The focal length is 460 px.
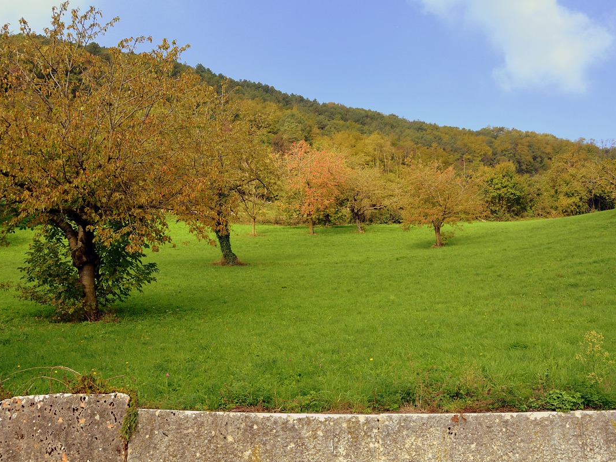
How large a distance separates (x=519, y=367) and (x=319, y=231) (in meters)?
44.9

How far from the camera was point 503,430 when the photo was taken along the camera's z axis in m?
3.83

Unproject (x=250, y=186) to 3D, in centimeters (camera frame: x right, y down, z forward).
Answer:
(-344, -272, 2813)

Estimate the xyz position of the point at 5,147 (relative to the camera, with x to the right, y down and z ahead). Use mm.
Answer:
(-7006, -1928, 11026)

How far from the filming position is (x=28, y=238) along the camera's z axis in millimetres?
40830

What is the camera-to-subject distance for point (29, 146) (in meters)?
11.1

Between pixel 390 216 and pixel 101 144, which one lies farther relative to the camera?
pixel 390 216

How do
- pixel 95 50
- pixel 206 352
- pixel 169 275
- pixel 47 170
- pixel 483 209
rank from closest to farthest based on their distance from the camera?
pixel 206 352
pixel 47 170
pixel 169 275
pixel 483 209
pixel 95 50

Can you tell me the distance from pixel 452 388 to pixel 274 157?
37302 mm

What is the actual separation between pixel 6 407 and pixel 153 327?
9.62 metres

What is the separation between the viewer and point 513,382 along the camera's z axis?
18.1 feet

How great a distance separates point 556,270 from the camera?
2068cm

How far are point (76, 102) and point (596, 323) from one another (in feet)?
49.4

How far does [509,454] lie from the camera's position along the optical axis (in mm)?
3784

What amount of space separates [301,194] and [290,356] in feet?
132

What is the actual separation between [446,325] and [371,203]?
41.3 metres

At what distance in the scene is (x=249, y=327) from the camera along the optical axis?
13.0 m

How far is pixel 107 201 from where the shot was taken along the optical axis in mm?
12538

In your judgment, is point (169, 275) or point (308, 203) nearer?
point (169, 275)

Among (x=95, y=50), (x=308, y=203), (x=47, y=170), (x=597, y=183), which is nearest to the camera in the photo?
(x=597, y=183)

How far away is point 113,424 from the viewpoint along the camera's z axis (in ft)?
12.8

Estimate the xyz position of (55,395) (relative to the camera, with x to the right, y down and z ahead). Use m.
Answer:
(-2.10, 1.37, 3.95)

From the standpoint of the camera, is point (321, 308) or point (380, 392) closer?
point (380, 392)
